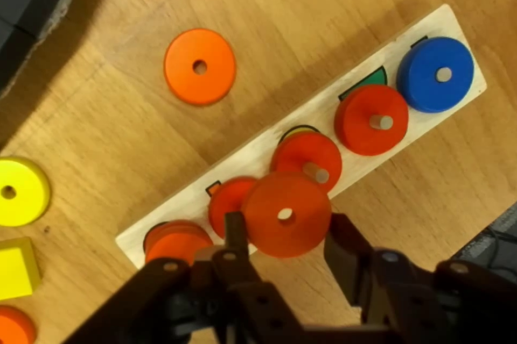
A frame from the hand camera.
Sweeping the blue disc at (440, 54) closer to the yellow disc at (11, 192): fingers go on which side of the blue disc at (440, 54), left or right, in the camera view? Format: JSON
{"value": "right"}
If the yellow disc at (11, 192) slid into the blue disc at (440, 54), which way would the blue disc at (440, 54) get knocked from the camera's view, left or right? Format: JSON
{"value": "right"}
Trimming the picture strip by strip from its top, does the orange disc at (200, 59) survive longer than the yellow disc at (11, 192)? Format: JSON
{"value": "no"}
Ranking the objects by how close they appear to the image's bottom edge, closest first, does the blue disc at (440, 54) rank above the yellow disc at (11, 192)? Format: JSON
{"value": "no"}
